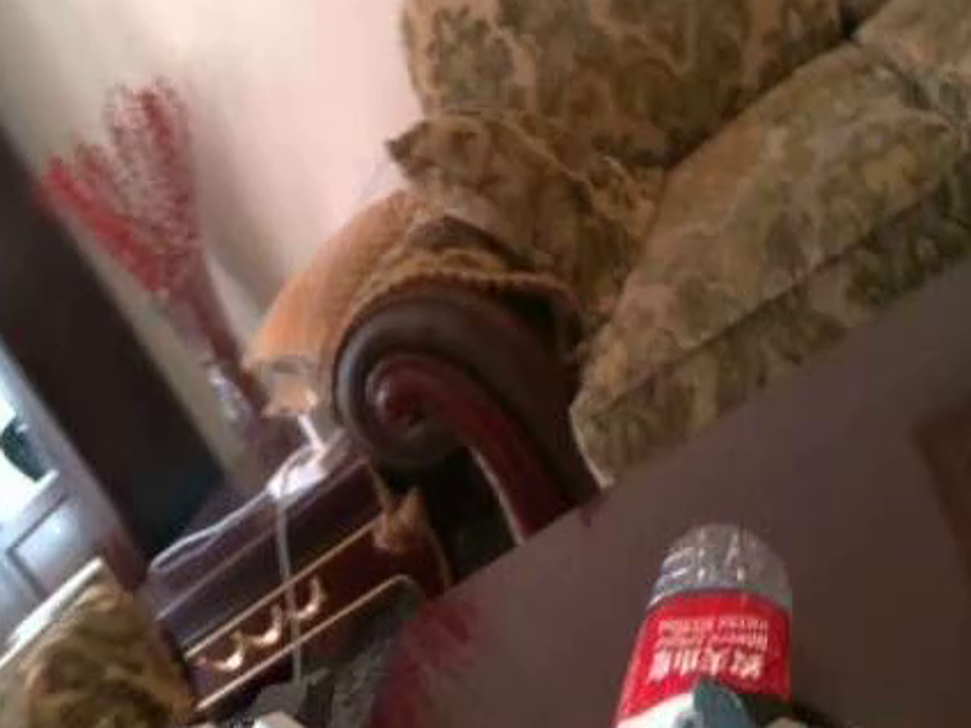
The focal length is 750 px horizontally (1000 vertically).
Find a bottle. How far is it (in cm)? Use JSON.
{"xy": [715, 619], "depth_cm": 33.2}
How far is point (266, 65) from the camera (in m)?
1.89
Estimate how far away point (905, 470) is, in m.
0.40
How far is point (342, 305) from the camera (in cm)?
146.1
